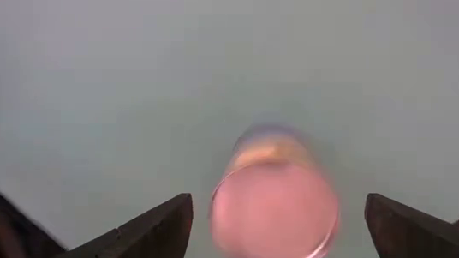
tool tip to the lone can near <273, 213> along axis	1.3 cm.
fingertip centering move for the lone can near <273, 213>	Left: 0.2 cm and down: 1.2 cm.
